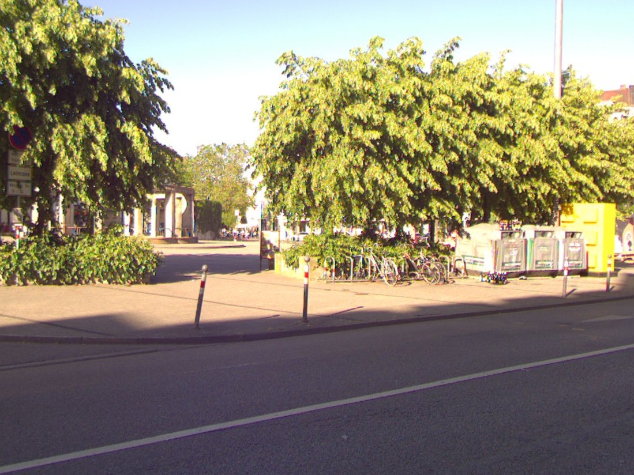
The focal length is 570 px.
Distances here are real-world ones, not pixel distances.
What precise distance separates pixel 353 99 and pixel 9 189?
941cm

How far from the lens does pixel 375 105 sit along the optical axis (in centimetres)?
1644

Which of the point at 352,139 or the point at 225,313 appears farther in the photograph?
the point at 352,139

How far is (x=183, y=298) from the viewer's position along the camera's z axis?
37.0ft

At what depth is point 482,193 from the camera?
69.8 feet

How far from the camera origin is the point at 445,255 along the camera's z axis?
18.7 m

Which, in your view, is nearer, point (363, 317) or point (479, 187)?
point (363, 317)

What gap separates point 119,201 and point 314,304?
5829mm

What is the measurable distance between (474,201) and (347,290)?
8.37 metres

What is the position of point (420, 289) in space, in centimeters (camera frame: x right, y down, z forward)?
(244, 119, 1430)

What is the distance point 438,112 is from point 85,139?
10145 mm

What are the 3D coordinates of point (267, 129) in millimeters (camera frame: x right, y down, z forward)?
(-1454, -3034, 16452)

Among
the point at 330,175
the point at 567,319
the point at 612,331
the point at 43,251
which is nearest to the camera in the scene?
the point at 612,331

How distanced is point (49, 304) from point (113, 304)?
112cm

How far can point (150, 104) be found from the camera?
15.2 m

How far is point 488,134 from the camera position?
1900 cm

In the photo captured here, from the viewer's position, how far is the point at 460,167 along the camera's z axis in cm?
1842

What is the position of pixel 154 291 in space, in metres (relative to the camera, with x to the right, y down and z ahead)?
(-3.48, 1.13, 11.84)

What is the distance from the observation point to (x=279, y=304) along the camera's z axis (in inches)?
434

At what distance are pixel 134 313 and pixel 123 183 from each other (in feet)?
16.9

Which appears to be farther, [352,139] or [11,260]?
[352,139]

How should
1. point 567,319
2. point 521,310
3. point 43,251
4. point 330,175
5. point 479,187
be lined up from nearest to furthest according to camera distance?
point 567,319, point 521,310, point 43,251, point 330,175, point 479,187

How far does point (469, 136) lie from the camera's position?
17939 mm
